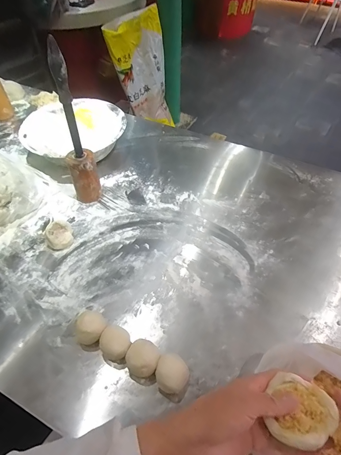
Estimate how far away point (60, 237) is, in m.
0.604
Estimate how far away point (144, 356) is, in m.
0.440
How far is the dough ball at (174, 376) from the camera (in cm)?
45.8
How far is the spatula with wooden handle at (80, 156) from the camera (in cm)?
60.4
